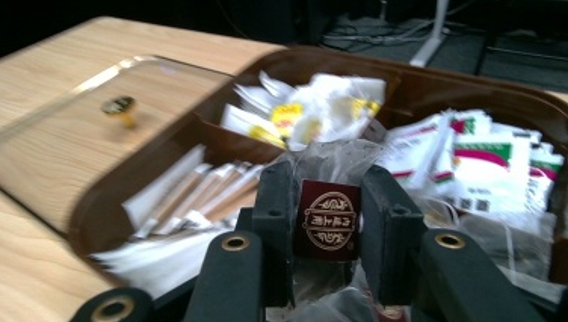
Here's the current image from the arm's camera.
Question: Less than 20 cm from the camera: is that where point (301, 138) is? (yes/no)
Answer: no

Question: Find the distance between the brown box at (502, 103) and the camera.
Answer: approx. 24.9 cm

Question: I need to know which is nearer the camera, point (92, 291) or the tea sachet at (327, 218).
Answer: the tea sachet at (327, 218)

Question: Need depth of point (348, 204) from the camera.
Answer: approx. 9.2 cm

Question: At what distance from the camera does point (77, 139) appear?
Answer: approx. 35.8 cm

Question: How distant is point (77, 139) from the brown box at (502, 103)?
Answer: approx. 40.6 cm

